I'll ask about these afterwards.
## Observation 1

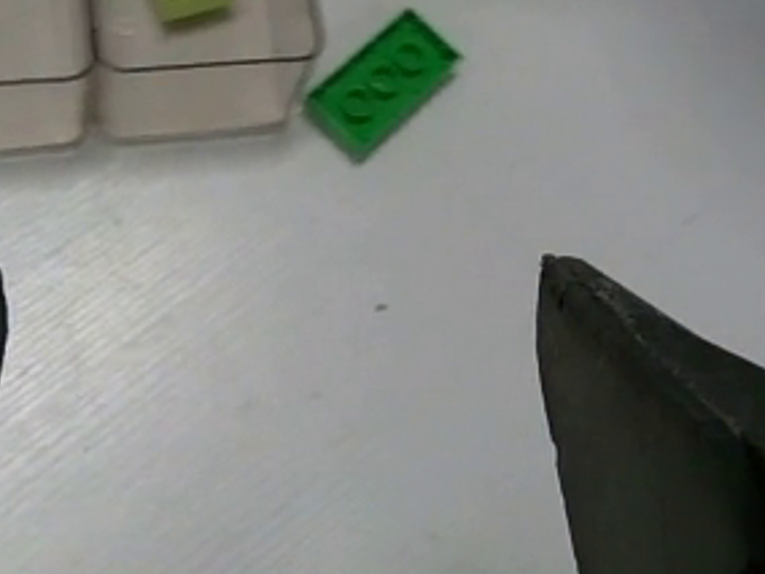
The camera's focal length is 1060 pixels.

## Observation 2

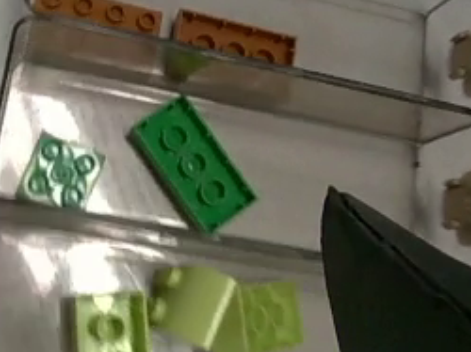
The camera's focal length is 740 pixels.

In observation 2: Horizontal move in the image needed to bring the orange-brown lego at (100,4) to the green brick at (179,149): right.
